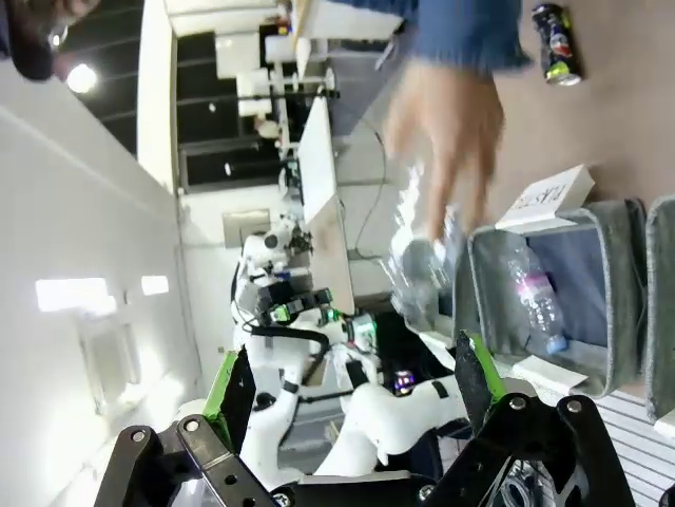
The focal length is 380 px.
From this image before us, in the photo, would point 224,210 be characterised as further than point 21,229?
Yes

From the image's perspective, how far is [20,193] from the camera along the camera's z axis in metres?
1.57

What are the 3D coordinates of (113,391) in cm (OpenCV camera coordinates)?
(-164.7, 96.1, 237.8)

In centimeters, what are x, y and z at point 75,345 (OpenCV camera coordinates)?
(-165.8, 54.1, 199.5)

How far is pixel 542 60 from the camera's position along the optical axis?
41.5cm

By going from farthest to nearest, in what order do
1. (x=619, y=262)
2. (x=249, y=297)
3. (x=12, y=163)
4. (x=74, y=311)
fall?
1. (x=74, y=311)
2. (x=12, y=163)
3. (x=249, y=297)
4. (x=619, y=262)

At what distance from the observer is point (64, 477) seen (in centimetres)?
142.2

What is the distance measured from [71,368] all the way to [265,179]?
452.3cm

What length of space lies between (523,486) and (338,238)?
152.0 centimetres

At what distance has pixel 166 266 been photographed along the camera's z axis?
4.55 m

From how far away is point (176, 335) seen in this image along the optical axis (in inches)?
176.36

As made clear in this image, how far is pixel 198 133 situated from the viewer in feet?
18.54

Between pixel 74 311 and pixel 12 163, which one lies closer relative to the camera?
pixel 12 163

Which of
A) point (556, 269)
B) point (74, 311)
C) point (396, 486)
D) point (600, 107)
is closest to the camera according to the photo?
point (396, 486)

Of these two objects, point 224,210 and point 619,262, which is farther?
point 224,210

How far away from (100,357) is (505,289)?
8.845ft

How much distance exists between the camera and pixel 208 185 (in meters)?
5.68

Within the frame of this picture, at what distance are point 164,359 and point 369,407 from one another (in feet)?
11.85

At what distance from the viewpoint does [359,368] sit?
2101 mm

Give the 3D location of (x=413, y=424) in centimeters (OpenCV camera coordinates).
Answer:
(16.9, 36.2, 78.9)

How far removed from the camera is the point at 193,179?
18.463 ft

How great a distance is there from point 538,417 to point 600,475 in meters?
0.03

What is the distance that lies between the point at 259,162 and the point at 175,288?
2396 millimetres
